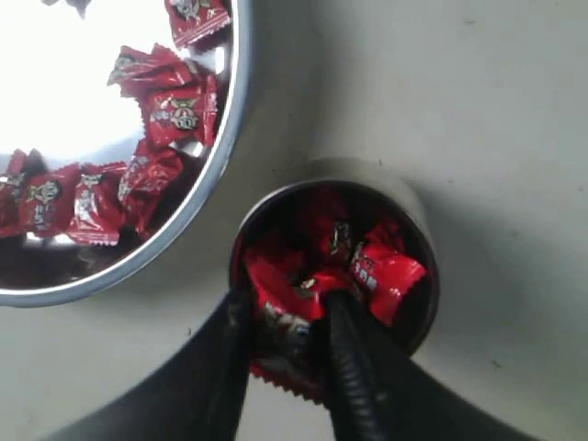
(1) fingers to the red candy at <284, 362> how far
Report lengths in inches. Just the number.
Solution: 0.6
